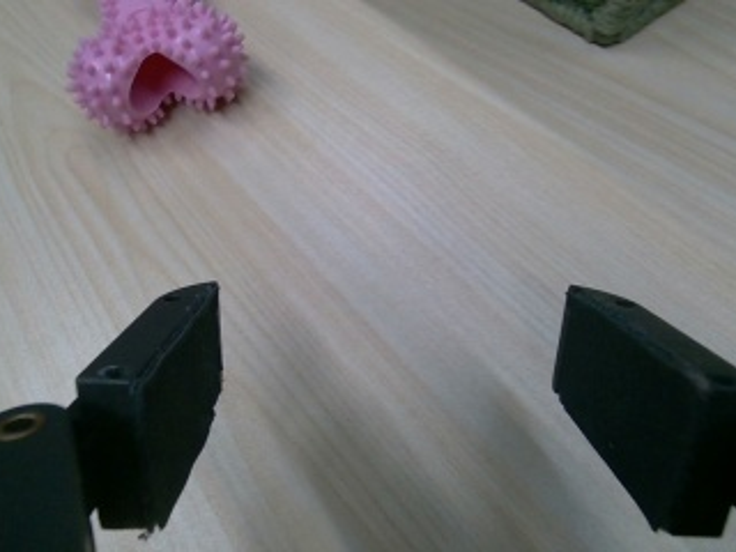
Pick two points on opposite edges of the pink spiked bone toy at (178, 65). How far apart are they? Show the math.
Real size ≈ 5.4 cm
Edge pixels: (70, 65), (242, 65)
Size in pixels = 242 − 70 = 172 px
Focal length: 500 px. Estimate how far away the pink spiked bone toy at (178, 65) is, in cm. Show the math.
Depth = focal length × real size ÷ size in pixels = 500 × 5.4 ÷ 172 = 15.7 cm
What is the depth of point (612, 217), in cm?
14.2
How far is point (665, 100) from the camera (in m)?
0.16
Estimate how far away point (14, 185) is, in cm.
17.4
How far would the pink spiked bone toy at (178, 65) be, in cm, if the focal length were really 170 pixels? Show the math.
Depth = focal length × real size ÷ size in pixels = 170 × 5.4 ÷ 172 = 5.3 cm
